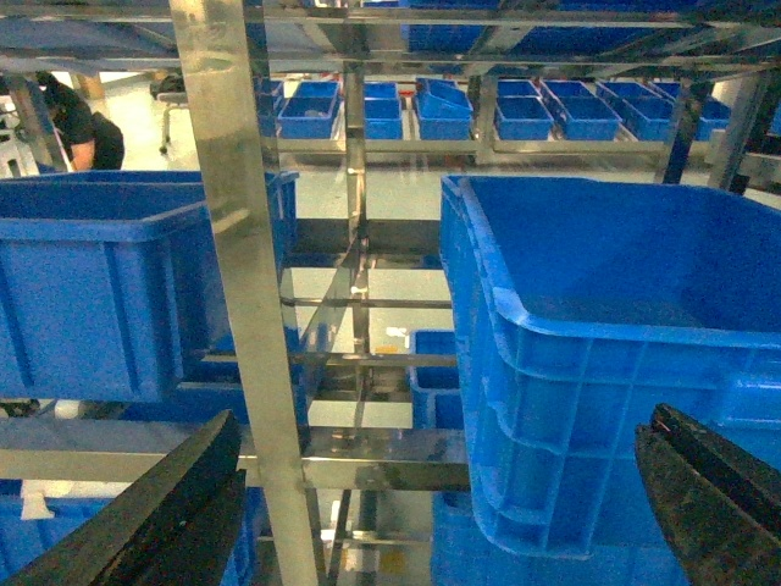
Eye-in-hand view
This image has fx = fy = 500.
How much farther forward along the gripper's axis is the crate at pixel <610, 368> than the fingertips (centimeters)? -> 12.0 cm.
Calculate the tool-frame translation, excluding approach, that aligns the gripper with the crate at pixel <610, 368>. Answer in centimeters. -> Right: 9.4 cm, then down: 8.0 cm.
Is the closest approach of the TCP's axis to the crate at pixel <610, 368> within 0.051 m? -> No.
